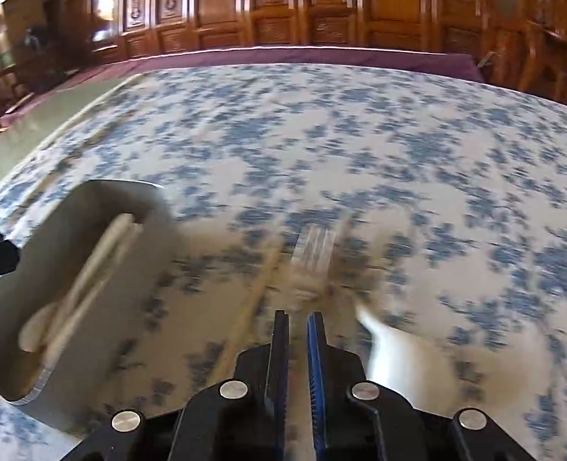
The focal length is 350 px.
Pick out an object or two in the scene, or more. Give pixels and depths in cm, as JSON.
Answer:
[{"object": "tablecloth", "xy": [410, 174], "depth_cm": 34.1}, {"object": "tray", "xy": [18, 309], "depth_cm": 23.5}]

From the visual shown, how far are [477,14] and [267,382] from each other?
1.325m

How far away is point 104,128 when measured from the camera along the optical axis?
0.519m

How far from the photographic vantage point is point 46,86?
1378 millimetres

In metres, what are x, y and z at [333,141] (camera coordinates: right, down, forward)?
(0.059, -0.107, 0.401)

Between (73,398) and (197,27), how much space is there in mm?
1490

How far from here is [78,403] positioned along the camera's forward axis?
0.180 m

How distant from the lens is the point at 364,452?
65mm

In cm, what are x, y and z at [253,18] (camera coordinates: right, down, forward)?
(-12.6, -84.5, 118.3)

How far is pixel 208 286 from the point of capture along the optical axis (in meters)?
0.264

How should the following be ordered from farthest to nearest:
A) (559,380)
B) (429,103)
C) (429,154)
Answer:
(429,103) → (429,154) → (559,380)

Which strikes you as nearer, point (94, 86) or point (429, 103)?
point (429, 103)

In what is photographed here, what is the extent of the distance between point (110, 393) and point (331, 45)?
50.49 inches

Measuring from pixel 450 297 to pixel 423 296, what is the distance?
0.022 m

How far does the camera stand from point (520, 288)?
0.225m

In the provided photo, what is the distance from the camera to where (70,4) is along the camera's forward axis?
1.369 m

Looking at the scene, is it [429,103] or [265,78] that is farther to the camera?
[265,78]

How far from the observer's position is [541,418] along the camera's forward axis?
15.1cm
